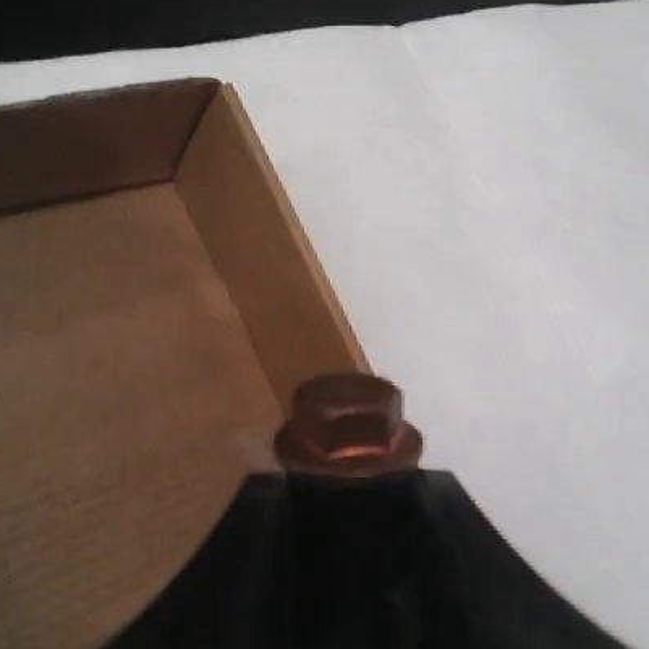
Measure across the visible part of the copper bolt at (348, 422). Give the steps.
True size ≈ 1.4 cm
Opposite edges: (348, 373), (348, 476)
Size in pixels = 476 - 373 = 103 px
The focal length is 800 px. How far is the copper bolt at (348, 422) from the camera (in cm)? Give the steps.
Depth = focal length × true size / size in pixels = 800 × 1.4 / 103 = 10.9 cm
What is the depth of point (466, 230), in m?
0.266
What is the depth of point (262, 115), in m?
0.252
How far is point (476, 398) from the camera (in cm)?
24.3
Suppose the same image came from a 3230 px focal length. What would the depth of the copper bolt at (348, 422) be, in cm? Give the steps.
Depth = focal length × true size / size in pixels = 3230 × 1.4 / 103 = 43.9 cm
